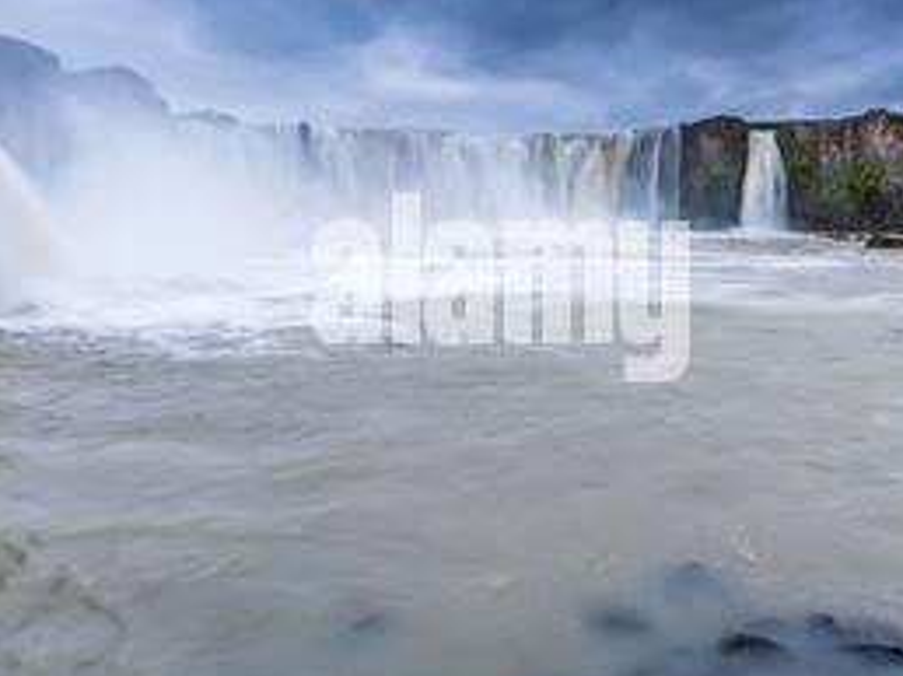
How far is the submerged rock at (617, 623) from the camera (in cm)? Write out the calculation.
Opposite edges: (588, 618), (652, 625)
Real size: about 21.2 cm
Size in the image = sqrt((652 - 588)^2 + (625 - 618)^2) = 64 px
Focal length: about 800 px
Depth = focal length * real size / size in the image = 800 * 21.2 / 64 = 265.0 cm
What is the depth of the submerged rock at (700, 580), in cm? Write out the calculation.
Opposite edges: (664, 581), (724, 582)
Real size: about 21.7 cm
Size in the image = sqrt((724 - 664)^2 + (582 - 581)^2) = 60 px
Depth = focal length * real size / size in the image = 800 * 21.7 / 60 = 289.3 cm
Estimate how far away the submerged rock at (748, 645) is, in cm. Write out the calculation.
Opposite edges: (717, 646), (786, 649)
Real size: about 21.2 cm
Size in the image = sqrt((786 - 717)^2 + (649 - 646)^2) = 69 px
Depth = focal length * real size / size in the image = 800 * 21.2 / 69 = 245.8 cm
